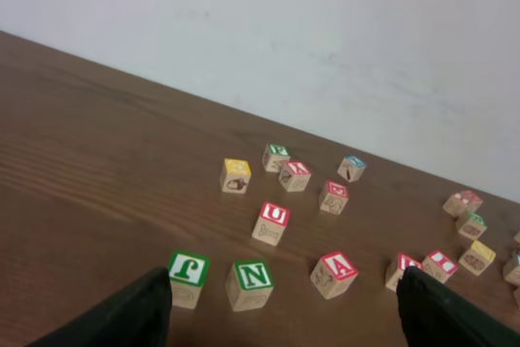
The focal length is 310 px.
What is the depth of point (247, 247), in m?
0.329
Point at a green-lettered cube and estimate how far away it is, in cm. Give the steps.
Position in the image: (189, 265)
Edges: (179, 305), (191, 254)
Apparent size = sqrt((191 - 179)^2 + (305 - 254)^2) = 52 px
Physical size: about 4.1 cm
Depth = focal length * physical size / apparent size = 310 * 4.1 / 52 = 24.4 cm
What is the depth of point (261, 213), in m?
0.334
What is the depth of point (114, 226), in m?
0.295
